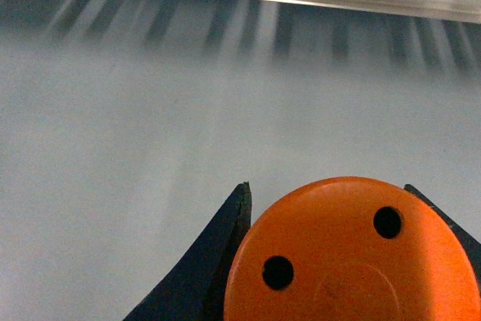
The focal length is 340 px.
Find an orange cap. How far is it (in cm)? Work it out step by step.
Location: (348, 249)
Endpoints: (239, 249), (462, 249)
Apparent span = 462 − 239 = 223 px
Real span ≈ 4.2 cm
Depth = focal length × real span ÷ apparent span = 340 × 4.2 ÷ 223 = 6.4 cm
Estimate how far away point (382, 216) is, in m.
0.063
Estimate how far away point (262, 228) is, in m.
0.066
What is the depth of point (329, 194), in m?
0.068
